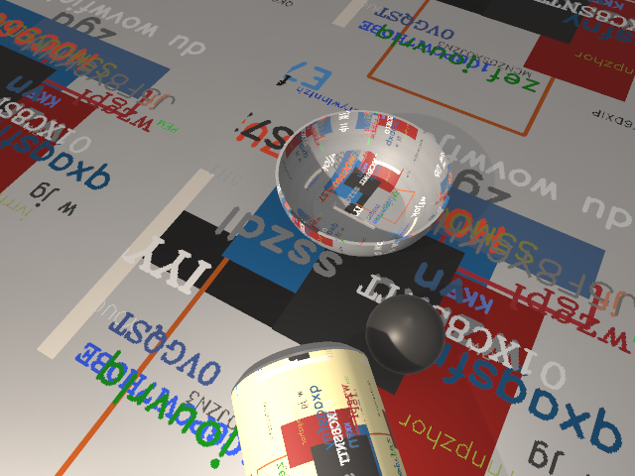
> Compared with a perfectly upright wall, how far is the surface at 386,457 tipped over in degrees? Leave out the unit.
44
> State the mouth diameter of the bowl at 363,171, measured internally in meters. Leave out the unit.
0.08
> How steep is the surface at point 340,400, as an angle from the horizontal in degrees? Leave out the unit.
20
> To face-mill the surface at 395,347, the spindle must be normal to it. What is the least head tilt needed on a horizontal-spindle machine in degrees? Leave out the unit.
40
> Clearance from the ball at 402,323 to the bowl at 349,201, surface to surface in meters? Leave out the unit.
0.02
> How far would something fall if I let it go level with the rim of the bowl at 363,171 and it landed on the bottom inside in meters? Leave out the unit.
0.03
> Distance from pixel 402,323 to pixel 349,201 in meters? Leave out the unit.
0.09
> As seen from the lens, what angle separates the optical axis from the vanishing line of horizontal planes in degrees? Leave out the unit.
56
